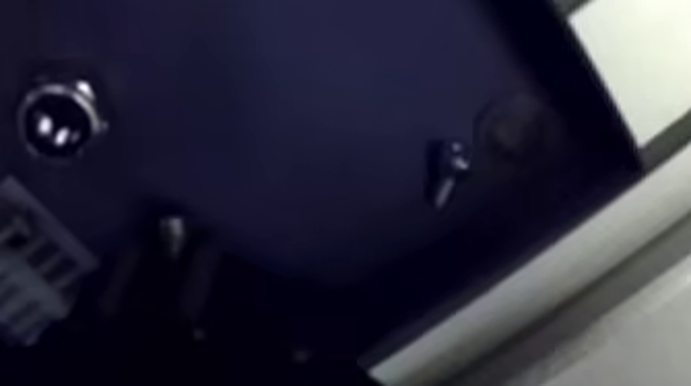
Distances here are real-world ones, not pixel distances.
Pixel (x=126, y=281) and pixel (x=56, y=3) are 5.9 cm apart.
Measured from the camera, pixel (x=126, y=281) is 15.1 cm away.
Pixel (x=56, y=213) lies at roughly 17.5 cm from the camera.
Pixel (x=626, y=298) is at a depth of 20.3 cm.
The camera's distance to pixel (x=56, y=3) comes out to 15.1 cm.
